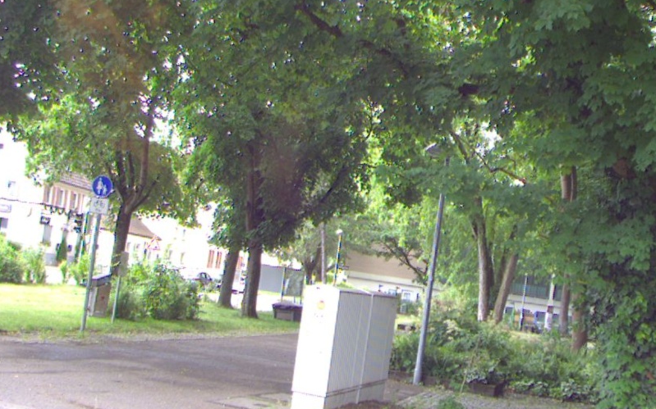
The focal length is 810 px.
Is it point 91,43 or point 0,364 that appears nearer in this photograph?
point 0,364

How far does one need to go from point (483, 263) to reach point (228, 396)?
33.4 meters

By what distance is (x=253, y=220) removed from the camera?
27106 mm

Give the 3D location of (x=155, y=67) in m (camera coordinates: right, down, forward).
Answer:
(-2.78, -2.12, 13.59)

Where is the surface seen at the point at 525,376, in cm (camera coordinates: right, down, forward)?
(383, 321, 1531)

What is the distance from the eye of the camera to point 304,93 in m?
14.0

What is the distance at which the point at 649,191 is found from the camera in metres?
7.76

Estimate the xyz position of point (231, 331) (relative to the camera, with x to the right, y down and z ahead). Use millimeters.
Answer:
(-2537, 3271, 21542)

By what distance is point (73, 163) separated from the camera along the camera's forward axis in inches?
1236

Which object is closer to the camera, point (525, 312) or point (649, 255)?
point (649, 255)

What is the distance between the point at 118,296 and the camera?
19568mm

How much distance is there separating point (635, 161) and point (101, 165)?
88.1 ft

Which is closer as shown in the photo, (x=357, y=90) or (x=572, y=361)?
(x=357, y=90)

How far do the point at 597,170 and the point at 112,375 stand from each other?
6.29 meters

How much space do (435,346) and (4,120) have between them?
8.93m

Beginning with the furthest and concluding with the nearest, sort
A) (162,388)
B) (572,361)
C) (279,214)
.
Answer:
(279,214) > (572,361) > (162,388)

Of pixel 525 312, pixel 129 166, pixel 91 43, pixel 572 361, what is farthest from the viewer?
pixel 525 312

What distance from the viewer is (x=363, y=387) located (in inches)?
367

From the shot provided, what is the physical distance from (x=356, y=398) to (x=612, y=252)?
3.36 metres

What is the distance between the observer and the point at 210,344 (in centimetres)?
1681

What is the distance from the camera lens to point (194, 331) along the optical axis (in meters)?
19.8

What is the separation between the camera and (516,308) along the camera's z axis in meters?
67.9

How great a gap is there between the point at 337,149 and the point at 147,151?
9.32 meters
